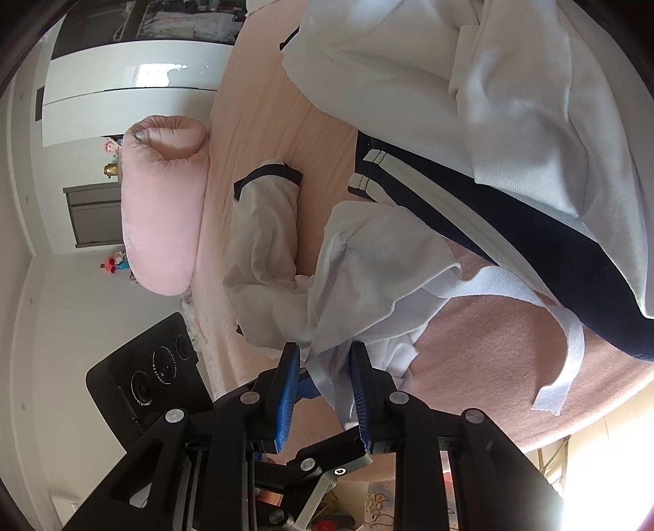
Where along the depth axis is the spot at (314, 179), counting from the camera in inches?
Answer: 8.7
Where along the depth axis is the spot at (308, 180), counting from the camera in inches?
Answer: 9.0
Where along the depth axis is the spot at (353, 165), counting from the camera in inches?
Answer: 6.8
Where along the depth axis is the spot at (188, 287), counting from the camera in inches?
Answer: 50.0
Where along the depth axis is the spot at (521, 344), counting from the camera in inches?
Answer: 3.6
Where along the depth axis is the spot at (180, 190), counting from the camera in inches?
Answer: 30.1
does the camera sit more than 7 inches from the spot at (384, 263)
Yes or no?
Answer: No
So how far is the spot at (180, 190) from the spot at (314, 179) in inches?
Answer: 31.2
